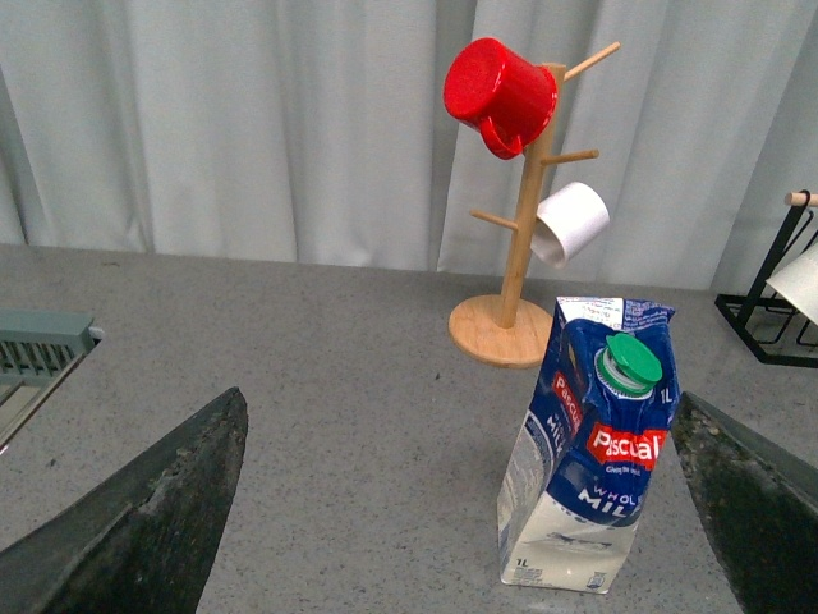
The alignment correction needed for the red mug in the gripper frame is 6.3 centimetres to the right and 1.7 centimetres up.
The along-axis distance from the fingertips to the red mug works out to 34.8 centimetres.
